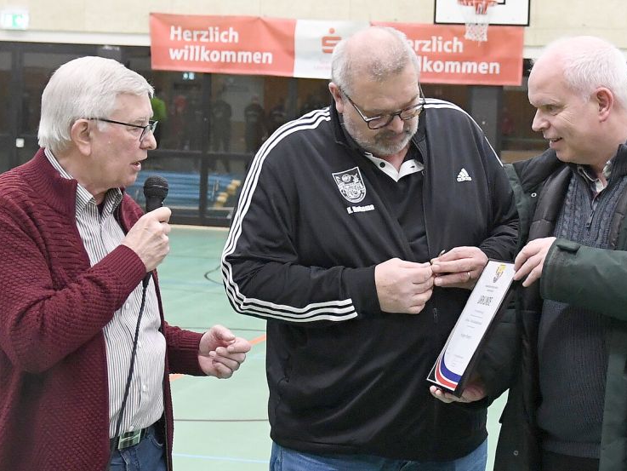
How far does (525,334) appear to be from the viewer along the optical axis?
2445 millimetres

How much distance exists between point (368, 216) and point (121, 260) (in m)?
0.63

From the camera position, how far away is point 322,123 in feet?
8.40

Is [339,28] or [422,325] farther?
[339,28]

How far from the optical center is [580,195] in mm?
2450

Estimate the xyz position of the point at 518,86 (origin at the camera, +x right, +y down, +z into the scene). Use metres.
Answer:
(2.80, -2.04, 13.14)

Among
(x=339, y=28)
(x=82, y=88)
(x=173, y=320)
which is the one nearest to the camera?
(x=82, y=88)

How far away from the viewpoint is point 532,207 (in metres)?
2.56

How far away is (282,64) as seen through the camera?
13.6 meters

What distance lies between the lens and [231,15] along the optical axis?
1373 centimetres

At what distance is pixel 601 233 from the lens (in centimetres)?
231

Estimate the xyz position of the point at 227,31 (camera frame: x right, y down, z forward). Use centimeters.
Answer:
(-121, -287, 1371)

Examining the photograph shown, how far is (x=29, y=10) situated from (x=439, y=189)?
1293cm

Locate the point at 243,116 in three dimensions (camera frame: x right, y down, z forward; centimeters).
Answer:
(-102, -174, 1419)

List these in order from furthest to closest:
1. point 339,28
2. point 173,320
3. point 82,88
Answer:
point 339,28 → point 173,320 → point 82,88

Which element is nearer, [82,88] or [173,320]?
[82,88]

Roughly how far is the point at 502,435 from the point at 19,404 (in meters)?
1.19

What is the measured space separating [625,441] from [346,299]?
722 mm

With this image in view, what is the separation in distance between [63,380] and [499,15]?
11498 millimetres

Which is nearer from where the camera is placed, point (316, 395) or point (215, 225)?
point (316, 395)

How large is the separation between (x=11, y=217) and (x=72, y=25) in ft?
41.6

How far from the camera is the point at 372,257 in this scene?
7.98 ft

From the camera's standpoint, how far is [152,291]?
2.54 m
